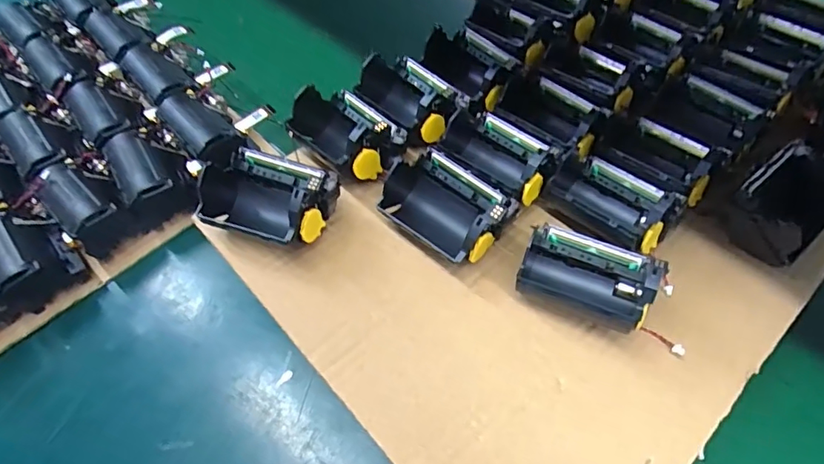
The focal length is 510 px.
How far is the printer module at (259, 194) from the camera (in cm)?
30.6
